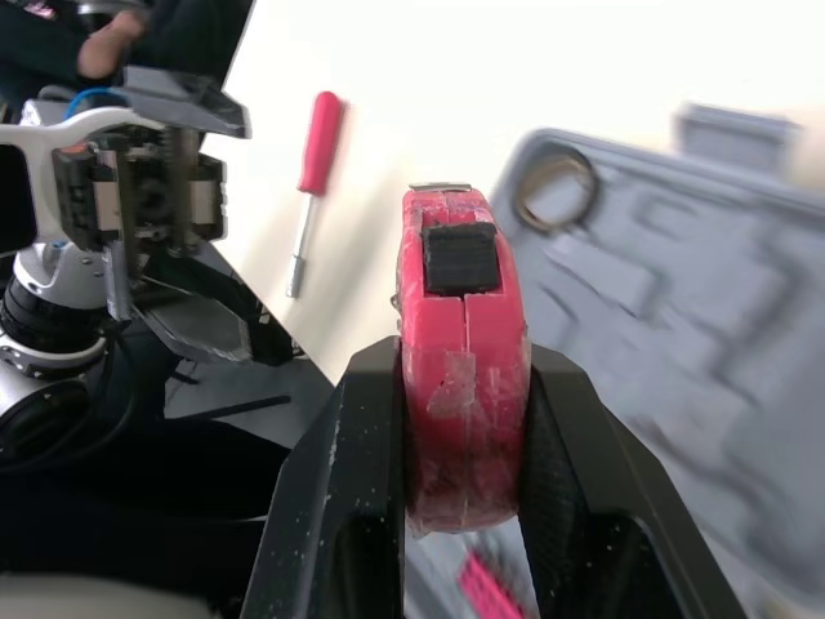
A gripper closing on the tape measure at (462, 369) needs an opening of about 1.9cm.
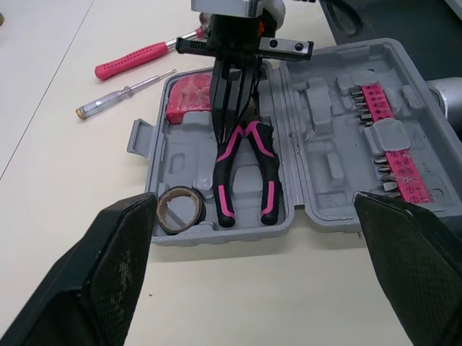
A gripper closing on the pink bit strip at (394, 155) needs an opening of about 1.7cm.
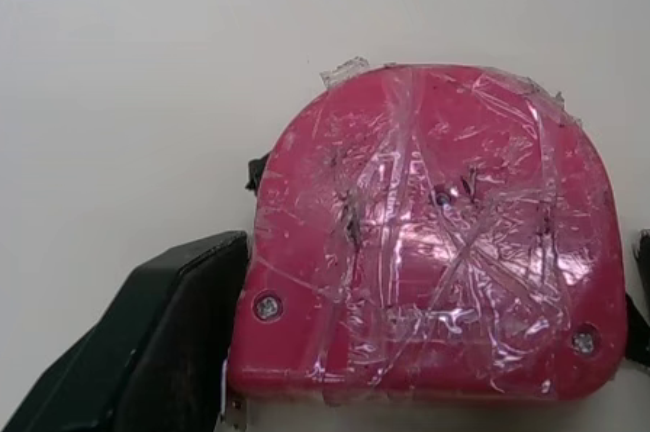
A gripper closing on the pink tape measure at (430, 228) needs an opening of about 5.4cm.
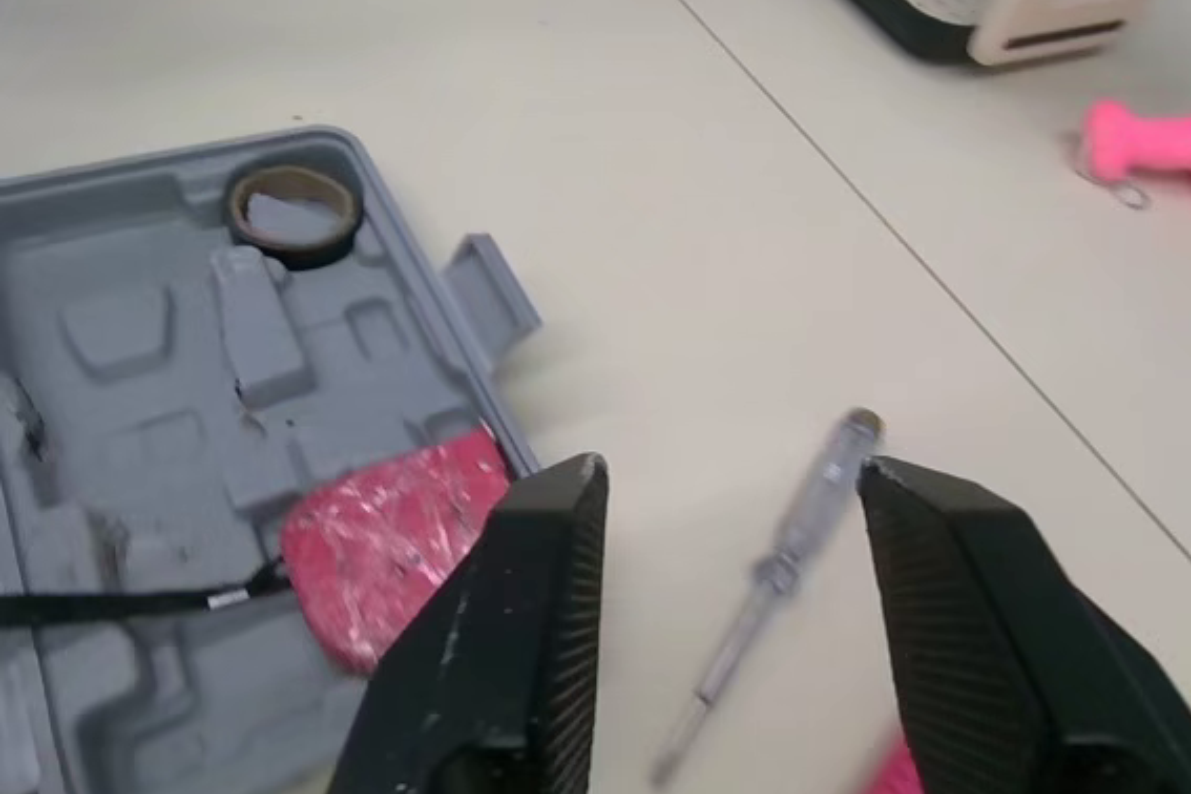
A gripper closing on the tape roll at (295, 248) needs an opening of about 4.5cm.
